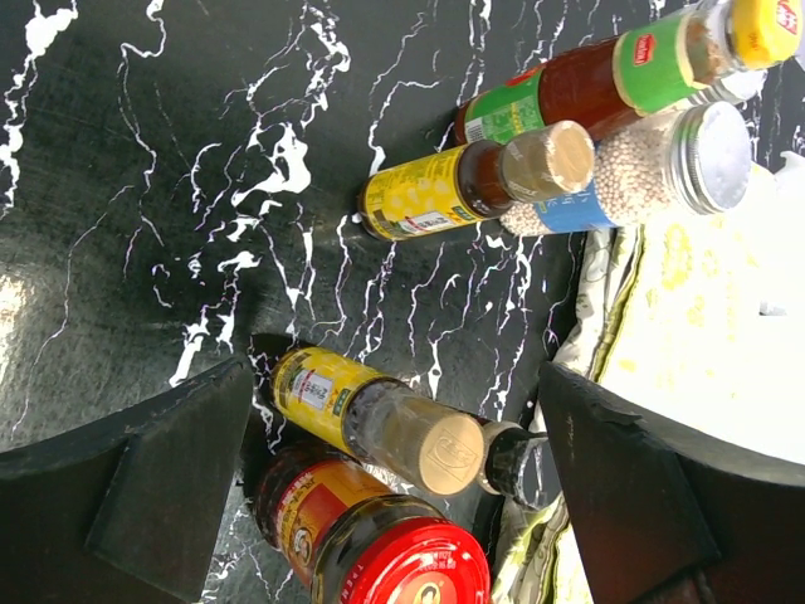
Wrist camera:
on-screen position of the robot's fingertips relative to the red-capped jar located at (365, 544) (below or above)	above
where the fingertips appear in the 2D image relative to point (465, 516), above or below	above
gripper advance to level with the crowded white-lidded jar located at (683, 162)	13.2 cm
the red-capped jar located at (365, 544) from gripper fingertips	7.6 cm
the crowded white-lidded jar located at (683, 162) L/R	right
